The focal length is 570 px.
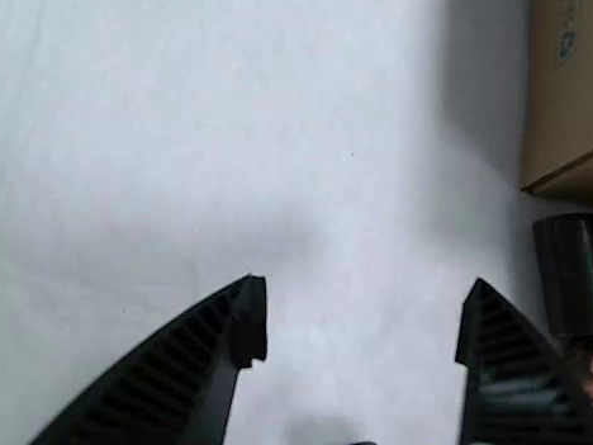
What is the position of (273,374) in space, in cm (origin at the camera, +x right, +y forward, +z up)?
(-0.6, 15.8, -4.1)

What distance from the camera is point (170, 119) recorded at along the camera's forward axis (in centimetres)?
16.5

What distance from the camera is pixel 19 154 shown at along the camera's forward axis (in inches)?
6.19

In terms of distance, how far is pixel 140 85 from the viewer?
0.165 metres

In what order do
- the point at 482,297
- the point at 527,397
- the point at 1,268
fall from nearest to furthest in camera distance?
the point at 527,397 → the point at 482,297 → the point at 1,268

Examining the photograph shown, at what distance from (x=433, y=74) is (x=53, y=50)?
114mm

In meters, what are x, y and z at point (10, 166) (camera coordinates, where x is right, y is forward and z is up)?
(-0.078, 0.156, 0.015)

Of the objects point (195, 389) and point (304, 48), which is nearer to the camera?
point (195, 389)

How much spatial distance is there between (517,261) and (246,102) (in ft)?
0.305

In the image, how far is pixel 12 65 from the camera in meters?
0.161

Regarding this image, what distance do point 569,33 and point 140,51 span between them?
12.1 centimetres

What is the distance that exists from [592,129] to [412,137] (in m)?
0.049

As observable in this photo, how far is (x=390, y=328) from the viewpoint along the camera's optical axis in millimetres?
164

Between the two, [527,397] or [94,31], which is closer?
[527,397]

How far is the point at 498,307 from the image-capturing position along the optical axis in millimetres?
117

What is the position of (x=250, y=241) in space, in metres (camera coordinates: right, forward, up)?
(-0.013, 0.162, -0.005)

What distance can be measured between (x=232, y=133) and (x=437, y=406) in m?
0.096

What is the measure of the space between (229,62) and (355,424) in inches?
4.29

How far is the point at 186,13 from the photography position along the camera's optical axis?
171 mm

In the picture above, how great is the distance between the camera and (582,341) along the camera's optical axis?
160mm

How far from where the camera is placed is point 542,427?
8.7cm

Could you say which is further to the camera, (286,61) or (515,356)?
(286,61)

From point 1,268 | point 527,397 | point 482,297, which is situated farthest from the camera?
point 1,268
